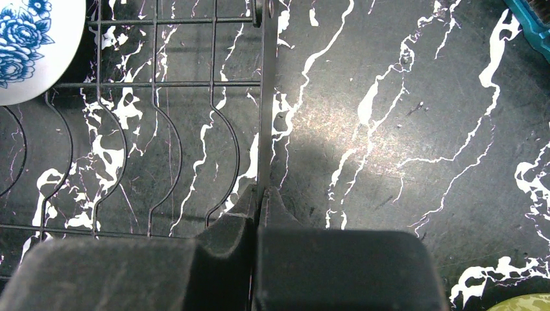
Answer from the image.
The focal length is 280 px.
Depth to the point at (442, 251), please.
170 millimetres.

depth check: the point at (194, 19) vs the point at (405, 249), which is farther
The point at (194, 19).

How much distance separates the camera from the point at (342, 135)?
175 millimetres.

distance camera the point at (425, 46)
168 millimetres.

